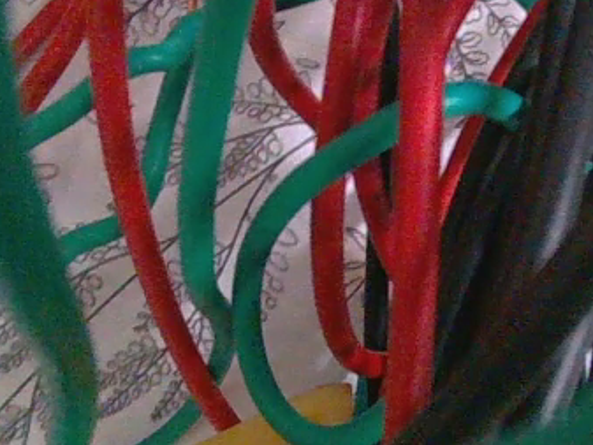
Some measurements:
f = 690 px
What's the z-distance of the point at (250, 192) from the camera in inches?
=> 4.3 in.
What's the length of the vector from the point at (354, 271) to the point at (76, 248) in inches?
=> 1.6 in.
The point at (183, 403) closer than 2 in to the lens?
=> No.
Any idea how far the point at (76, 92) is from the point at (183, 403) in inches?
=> 1.9 in.
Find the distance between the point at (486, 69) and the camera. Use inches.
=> 4.6 in.
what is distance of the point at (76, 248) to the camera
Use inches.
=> 4.2 in.
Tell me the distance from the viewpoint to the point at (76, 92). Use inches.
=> 4.1 in.
